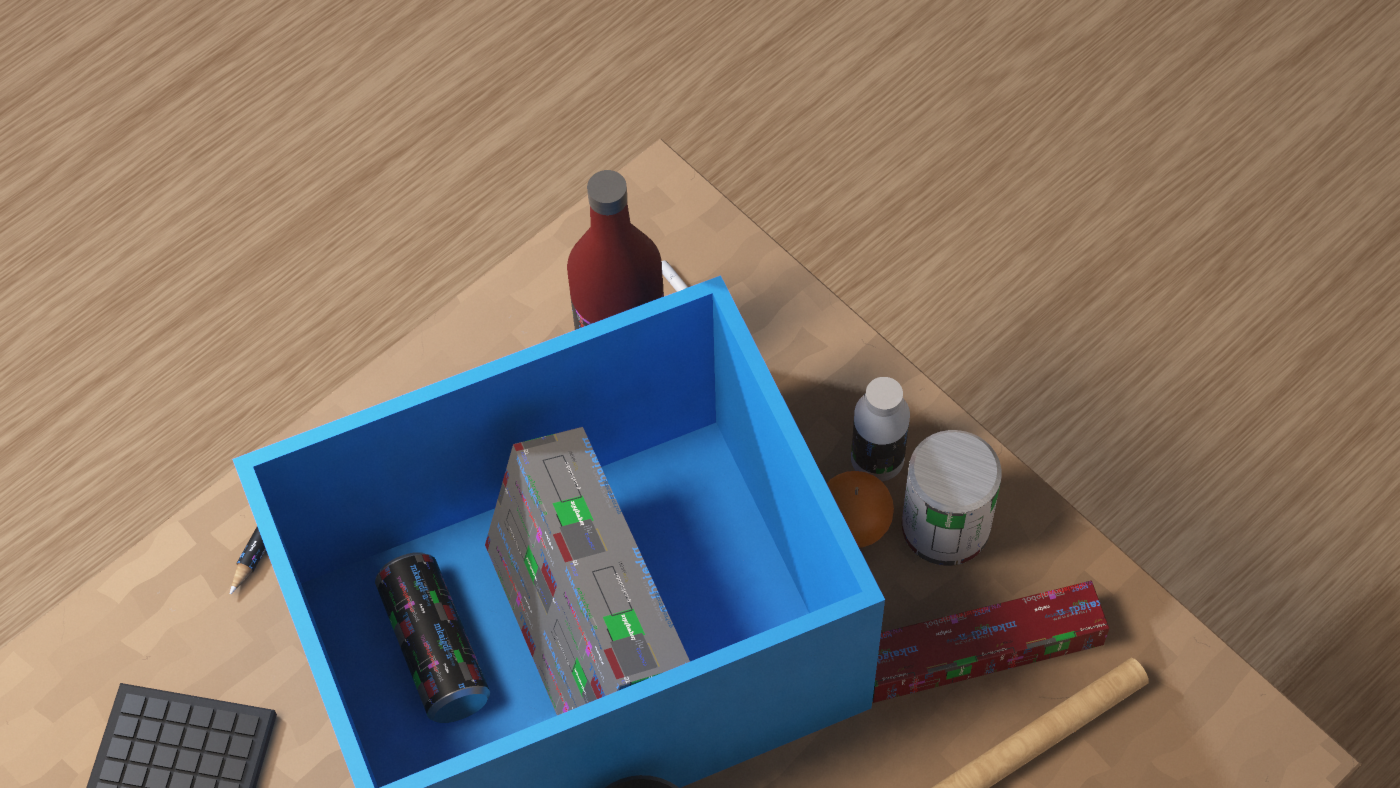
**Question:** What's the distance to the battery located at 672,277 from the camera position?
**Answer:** about 2.10 m

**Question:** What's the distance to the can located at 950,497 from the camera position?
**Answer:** about 1.89 m

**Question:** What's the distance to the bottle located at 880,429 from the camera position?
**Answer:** about 1.94 m

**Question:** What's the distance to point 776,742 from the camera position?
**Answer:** about 1.89 m

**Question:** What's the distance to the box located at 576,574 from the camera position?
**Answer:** about 1.80 m

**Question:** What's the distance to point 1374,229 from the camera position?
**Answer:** about 3.22 m

